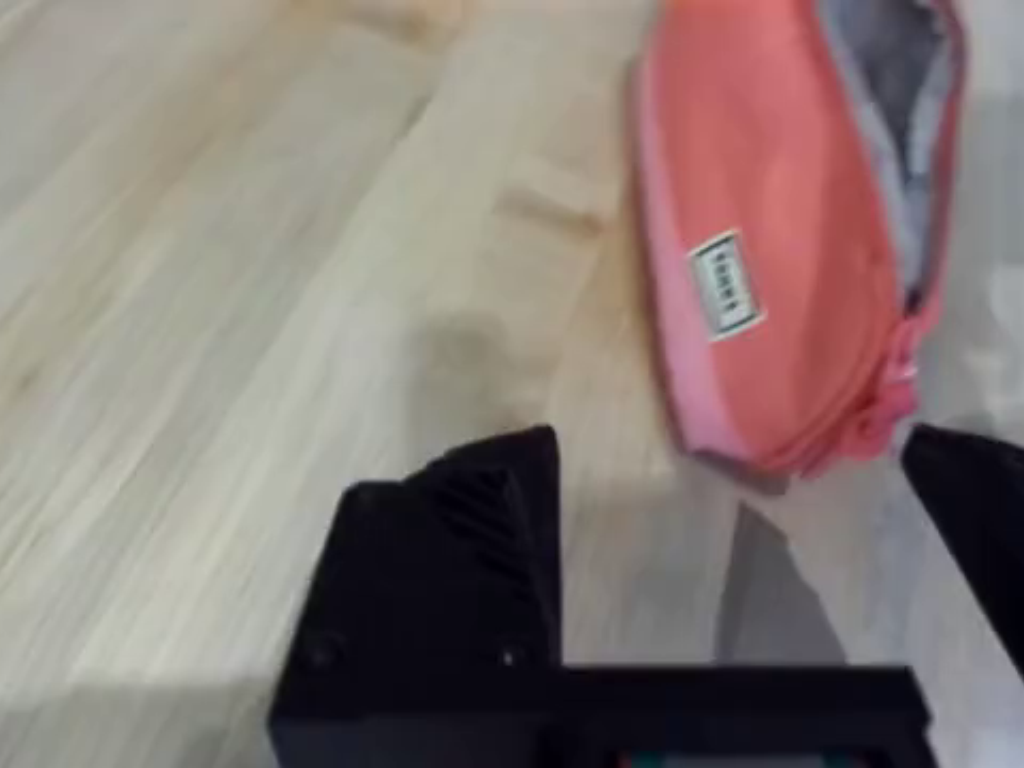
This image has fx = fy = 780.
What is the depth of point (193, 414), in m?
0.243
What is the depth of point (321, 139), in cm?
30.1
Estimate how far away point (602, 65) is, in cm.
36.5
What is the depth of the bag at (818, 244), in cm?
27.8
